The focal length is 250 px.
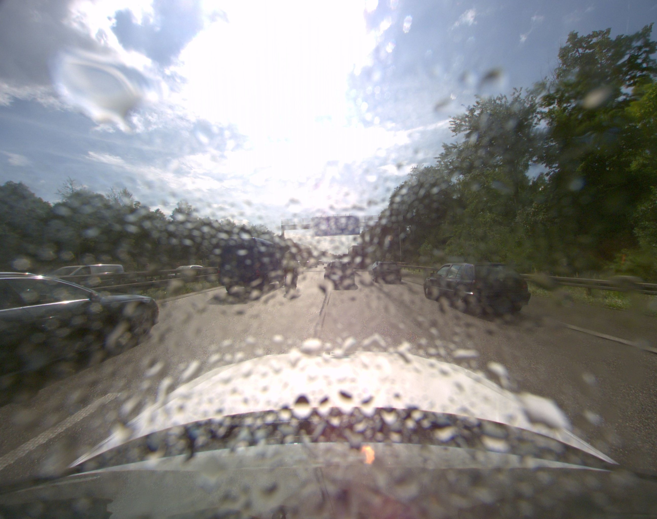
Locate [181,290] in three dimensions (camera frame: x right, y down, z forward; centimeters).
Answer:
(-725, 152, 1175)

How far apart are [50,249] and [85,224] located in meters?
16.3

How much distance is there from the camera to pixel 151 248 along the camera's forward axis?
7605 cm

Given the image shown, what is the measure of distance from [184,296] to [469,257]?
2239 cm

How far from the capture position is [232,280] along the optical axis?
36.7 ft

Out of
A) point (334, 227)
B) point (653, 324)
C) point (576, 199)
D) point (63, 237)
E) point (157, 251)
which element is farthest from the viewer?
point (157, 251)

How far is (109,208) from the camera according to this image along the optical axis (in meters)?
58.3

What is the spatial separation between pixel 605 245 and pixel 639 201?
7.86 ft

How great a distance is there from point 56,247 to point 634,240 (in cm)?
8001

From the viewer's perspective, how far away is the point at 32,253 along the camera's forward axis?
2230 inches

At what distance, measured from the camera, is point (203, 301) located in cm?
931

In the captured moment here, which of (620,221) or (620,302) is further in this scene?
(620,221)

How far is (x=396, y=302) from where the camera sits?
28.3ft

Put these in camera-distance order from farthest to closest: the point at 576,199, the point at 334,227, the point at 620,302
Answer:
1. the point at 334,227
2. the point at 576,199
3. the point at 620,302

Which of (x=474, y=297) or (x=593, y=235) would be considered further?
(x=593, y=235)

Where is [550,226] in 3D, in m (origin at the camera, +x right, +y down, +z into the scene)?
(14.84, -2.15, 16.77)

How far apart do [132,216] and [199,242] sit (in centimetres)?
1736

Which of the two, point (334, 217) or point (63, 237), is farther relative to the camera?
point (63, 237)

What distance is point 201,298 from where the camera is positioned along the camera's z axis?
1035 cm

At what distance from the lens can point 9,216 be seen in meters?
50.5

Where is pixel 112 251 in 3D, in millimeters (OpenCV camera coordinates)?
(-57803, -1717, 64485)

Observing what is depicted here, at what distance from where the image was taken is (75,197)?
45714mm

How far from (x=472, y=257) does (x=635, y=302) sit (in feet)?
47.0
